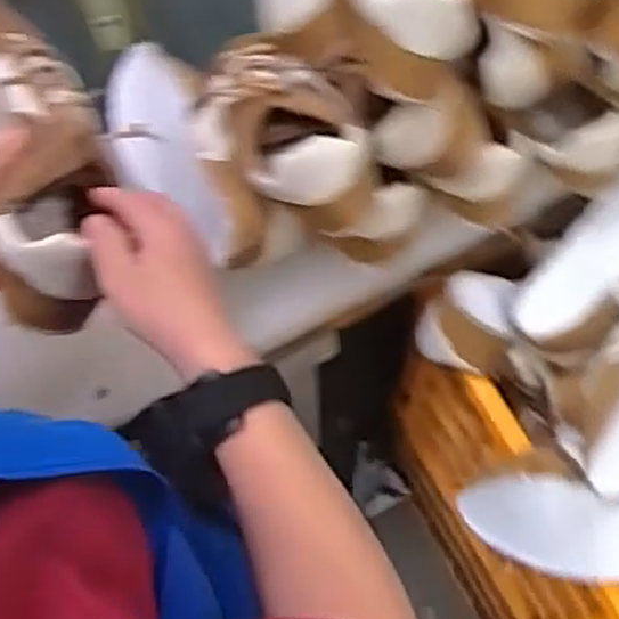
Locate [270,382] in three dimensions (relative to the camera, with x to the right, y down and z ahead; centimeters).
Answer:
(-2.0, 3.8, 44.2)

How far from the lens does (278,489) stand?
1.306ft

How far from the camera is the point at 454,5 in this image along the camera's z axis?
1.700 ft

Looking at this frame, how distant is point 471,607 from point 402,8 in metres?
1.051

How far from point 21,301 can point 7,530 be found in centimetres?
28.0

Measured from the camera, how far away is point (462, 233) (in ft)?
2.295

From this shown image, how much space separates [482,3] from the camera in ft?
2.051

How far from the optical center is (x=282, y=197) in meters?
0.587

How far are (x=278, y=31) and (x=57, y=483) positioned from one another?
0.474 meters

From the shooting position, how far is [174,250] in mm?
478

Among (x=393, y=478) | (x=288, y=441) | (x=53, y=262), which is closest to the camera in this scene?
(x=288, y=441)

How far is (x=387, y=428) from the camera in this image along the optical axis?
1.378 m

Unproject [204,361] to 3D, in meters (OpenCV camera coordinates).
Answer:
(-0.055, 0.028, 0.445)

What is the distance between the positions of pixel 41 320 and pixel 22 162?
0.319ft

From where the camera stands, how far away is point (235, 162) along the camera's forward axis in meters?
0.629

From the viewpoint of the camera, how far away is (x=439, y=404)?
0.958 m

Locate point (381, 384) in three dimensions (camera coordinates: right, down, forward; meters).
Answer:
(0.121, 0.126, 1.381)

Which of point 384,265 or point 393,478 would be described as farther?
point 393,478

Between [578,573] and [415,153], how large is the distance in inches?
14.35

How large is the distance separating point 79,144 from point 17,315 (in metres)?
0.111

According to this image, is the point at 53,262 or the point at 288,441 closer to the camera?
the point at 288,441

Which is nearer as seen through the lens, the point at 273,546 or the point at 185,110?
the point at 273,546

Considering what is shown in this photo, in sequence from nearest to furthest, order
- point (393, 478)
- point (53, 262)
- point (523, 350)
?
1. point (53, 262)
2. point (523, 350)
3. point (393, 478)
